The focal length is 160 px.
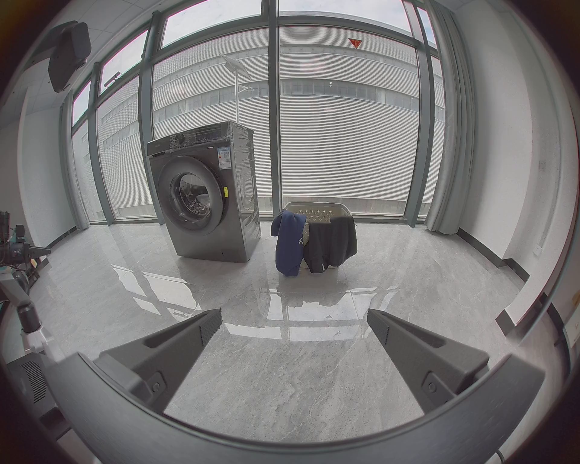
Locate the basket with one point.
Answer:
[315, 214]

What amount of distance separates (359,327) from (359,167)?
4.534ft

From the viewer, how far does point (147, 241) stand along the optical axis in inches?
50.04

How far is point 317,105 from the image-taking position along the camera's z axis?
1165 millimetres

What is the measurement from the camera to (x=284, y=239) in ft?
2.61

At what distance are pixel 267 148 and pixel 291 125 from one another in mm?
303

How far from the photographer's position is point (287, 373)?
0.44 metres

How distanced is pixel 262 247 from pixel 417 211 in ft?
5.31

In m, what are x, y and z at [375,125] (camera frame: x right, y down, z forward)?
(0.800, -1.005, 1.202)

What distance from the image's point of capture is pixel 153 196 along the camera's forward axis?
1459 millimetres

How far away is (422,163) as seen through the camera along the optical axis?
3.933ft

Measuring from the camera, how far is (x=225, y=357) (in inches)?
18.93

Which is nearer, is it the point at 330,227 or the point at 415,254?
the point at 330,227

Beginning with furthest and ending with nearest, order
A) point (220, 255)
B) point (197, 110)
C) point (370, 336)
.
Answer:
1. point (197, 110)
2. point (220, 255)
3. point (370, 336)

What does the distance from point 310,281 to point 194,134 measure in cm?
99.7

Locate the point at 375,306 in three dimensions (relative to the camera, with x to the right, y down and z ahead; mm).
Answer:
(420, 368, 678)

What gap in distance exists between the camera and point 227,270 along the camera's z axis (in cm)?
94.2
